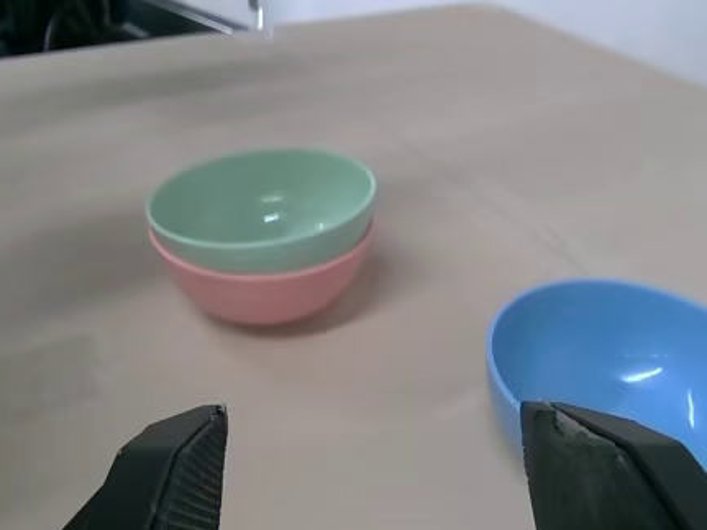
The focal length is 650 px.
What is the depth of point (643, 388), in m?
0.322
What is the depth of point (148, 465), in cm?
7.6
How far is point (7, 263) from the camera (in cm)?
43.0
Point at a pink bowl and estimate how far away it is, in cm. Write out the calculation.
Location: (263, 289)
Endpoints: (174, 278), (354, 274)
Span in the image = √((354 - 174)² + (278 - 274)²) = 180 px
True span ≈ 9.7 cm
Depth = focal length × true span / span in the image = 650 × 9.7 / 180 = 35.0 cm
